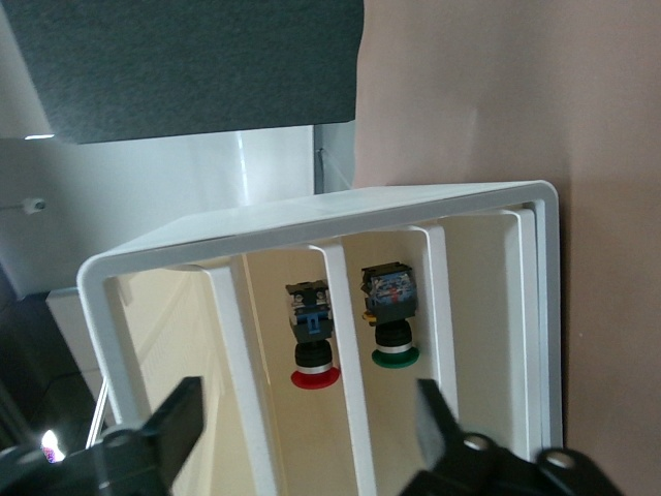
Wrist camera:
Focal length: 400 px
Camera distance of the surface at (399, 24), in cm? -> 46.9 cm.
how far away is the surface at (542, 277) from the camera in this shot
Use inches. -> 10.7 in.
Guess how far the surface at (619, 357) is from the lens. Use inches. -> 9.6 in.
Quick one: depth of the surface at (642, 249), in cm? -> 21.9 cm.
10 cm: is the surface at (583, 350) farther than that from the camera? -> Yes.
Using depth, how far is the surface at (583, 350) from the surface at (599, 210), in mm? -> 98 mm.
